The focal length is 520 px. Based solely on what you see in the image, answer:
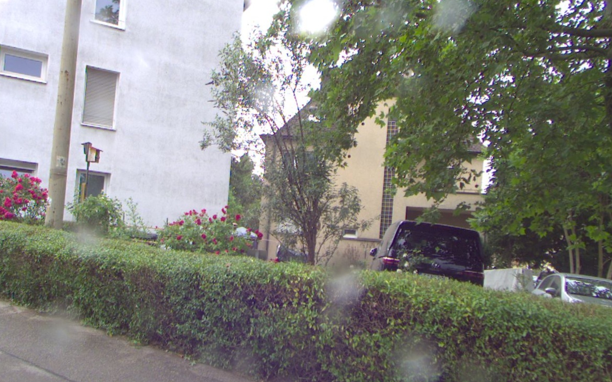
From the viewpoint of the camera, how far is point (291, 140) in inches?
267

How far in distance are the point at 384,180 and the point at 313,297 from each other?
23153mm

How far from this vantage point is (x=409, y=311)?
3963 millimetres

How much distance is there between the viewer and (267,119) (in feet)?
21.3

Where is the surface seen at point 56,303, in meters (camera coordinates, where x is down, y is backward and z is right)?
(1.38, -6.31, -3.22)

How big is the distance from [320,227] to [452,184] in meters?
1.99

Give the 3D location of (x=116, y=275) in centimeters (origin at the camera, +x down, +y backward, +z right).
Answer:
(92, -567, -216)

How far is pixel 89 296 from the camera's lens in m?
5.83

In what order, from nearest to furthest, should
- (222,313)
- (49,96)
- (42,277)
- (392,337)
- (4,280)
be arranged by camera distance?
(392,337)
(222,313)
(42,277)
(4,280)
(49,96)

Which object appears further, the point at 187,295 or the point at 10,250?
the point at 10,250

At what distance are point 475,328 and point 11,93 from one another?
1287 cm

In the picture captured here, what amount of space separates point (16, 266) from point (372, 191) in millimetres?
21677

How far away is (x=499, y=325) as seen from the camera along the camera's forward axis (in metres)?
3.62

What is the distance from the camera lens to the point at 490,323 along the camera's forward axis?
361cm

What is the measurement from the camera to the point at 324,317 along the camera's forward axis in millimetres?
4390

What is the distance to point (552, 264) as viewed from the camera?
23.4 m

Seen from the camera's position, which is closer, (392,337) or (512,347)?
(512,347)

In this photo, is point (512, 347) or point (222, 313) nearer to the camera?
point (512, 347)

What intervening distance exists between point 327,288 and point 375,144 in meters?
23.4

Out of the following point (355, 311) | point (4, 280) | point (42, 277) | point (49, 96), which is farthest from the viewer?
point (49, 96)

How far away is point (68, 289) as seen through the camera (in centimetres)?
610

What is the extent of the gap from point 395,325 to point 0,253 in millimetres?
5850

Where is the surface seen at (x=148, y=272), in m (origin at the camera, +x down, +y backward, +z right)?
(0.84, -5.37, -1.69)
